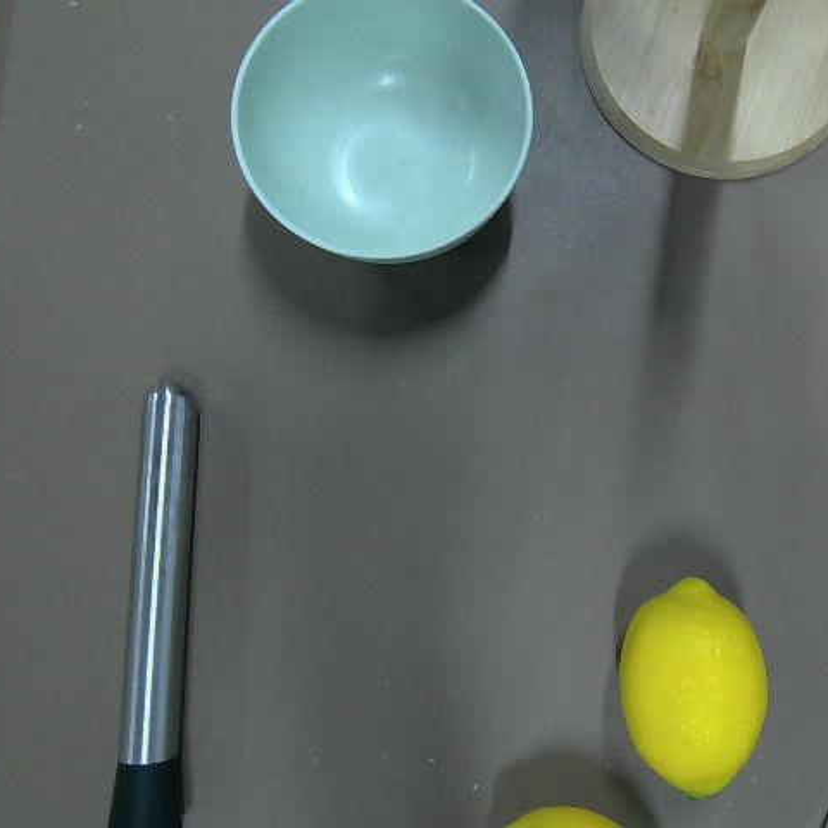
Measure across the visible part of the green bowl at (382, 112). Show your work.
Real size: about 13.2 cm
Edge pixels: (232, 131), (530, 131)
Size in the image = 530 - 232 = 298 px
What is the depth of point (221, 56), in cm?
41.4
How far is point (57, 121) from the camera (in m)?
0.407
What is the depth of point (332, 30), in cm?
37.6
